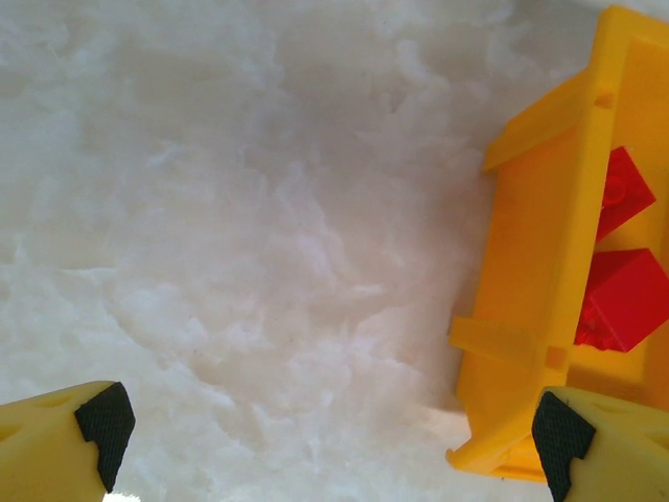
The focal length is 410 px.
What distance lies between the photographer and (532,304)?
5.95 inches

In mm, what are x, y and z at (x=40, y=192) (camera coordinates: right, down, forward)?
(-133, -29, 189)

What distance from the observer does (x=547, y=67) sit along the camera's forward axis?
8.90 inches

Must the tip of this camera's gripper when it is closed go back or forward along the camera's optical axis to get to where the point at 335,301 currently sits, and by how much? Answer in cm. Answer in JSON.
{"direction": "forward", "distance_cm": 10.7}

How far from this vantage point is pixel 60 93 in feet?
0.634

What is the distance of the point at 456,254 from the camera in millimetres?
211

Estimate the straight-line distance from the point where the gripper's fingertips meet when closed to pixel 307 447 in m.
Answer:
0.116

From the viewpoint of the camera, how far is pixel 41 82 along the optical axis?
19.3 cm

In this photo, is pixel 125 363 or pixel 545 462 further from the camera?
pixel 125 363

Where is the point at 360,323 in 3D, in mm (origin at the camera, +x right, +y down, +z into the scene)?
(16, 34, 202)

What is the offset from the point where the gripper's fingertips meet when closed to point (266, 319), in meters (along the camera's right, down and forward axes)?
(-0.030, -0.003, 0.103)

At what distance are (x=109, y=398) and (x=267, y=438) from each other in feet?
0.395

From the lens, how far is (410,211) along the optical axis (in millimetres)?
210

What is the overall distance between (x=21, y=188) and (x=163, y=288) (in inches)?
3.13

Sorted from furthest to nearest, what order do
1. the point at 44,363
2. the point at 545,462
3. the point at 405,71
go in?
the point at 405,71, the point at 44,363, the point at 545,462

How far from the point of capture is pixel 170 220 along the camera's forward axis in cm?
19.5

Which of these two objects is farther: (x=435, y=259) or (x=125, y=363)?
(x=435, y=259)

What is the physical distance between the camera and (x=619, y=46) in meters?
0.140

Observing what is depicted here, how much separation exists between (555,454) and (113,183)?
0.652 ft

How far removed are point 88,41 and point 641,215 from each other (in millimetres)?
299

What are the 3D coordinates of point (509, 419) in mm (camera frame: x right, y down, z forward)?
(62, 56, 139)

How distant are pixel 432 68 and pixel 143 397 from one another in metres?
0.218

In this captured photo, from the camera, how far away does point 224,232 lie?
197 millimetres

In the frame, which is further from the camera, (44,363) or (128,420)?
(44,363)

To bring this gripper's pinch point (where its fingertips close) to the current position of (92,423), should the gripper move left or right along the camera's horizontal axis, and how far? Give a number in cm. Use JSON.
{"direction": "left", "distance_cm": 4.8}

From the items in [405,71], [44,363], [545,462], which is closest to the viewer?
[545,462]

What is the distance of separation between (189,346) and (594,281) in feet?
0.623
